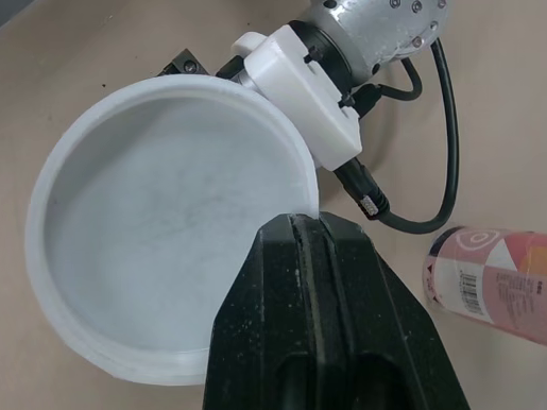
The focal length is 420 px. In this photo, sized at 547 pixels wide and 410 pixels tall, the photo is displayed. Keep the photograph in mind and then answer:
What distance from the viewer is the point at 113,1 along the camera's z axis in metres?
0.214

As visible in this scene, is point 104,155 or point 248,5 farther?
point 248,5

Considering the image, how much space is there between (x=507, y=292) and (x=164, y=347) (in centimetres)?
21.0

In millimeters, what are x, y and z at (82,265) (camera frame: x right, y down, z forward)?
(-44, 14, 96)

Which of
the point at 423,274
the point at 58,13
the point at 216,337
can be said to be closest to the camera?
the point at 216,337

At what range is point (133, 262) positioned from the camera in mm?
104

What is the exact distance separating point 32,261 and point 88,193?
0.019 meters

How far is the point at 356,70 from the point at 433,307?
0.678ft

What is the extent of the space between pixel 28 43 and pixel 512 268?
287 mm

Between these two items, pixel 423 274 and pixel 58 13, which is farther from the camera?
pixel 423 274

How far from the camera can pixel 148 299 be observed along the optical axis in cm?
10.3

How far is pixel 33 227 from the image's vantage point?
85 millimetres

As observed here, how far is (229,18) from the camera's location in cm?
23.7

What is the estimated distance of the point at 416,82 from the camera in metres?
0.264

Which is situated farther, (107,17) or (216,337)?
(107,17)

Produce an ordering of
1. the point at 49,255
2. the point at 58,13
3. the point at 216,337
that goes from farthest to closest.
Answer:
the point at 58,13 > the point at 49,255 > the point at 216,337

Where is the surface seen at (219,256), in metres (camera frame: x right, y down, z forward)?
(-0.014, 0.013, 0.109)

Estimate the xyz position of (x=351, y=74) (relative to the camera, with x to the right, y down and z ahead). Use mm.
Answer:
(33, -55, 172)

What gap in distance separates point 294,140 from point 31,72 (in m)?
0.171

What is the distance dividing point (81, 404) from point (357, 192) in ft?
0.600

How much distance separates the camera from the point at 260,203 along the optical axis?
0.355 feet

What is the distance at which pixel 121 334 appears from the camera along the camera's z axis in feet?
0.319

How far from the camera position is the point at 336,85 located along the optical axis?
0.548 feet
